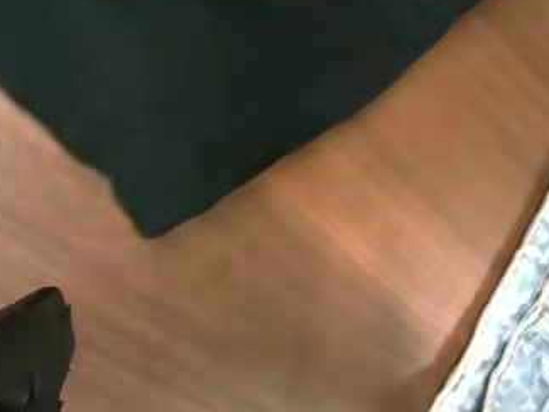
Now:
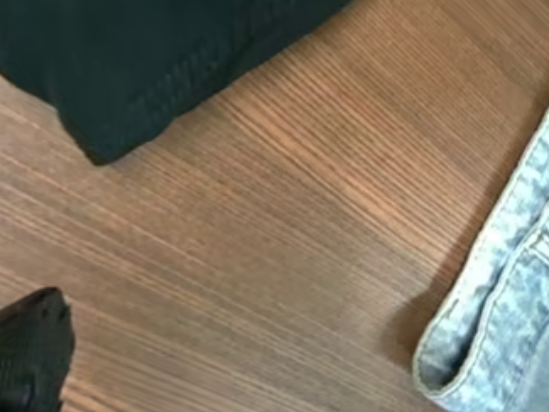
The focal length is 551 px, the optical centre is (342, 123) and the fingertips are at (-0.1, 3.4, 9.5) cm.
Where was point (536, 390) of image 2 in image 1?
out of view
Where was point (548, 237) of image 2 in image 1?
[548, 314]
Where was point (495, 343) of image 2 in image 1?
out of view
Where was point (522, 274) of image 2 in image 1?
[525, 350]
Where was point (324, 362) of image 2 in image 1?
out of view
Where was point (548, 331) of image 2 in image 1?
[548, 405]
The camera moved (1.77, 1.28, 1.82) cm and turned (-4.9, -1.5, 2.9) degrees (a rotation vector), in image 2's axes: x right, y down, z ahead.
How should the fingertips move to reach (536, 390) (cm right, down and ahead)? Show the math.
Same point in image 1: out of view, so can't triangulate
Depth by eye ≈ 29.4 cm
Right of the camera ≈ 10.5 cm
Down from the camera ≈ 14.4 cm
From the fingertips = (right, down, depth) − fingertips = (10.5, 14.4, 29.4) − (-0.1, 3.4, 9.5) = (10.6, 11.0, 19.9) cm
Between the fingers? no
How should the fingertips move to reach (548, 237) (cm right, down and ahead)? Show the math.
Same point in image 1: (548, 314)
Lens distortion: small, but there's too little parallax to triangulate reliably
Depth by eye ≈ 28.5 cm
Right of the camera = (x − centre x) × depth ÷ focal length = (548 − 342) × 28.5 ÷ 551 = 10.7 cm
Down from the camera = (y − centre y) × depth ÷ focal length = (237 − 123) × 28.5 ÷ 551 = 5.9 cm
From the fingertips = (right, down, depth) − fingertips = (10.7, 5.9, 28.5) − (-0.1, 3.4, 9.5) = (10.8, 2.5, 19.0) cm
Between the fingers? no
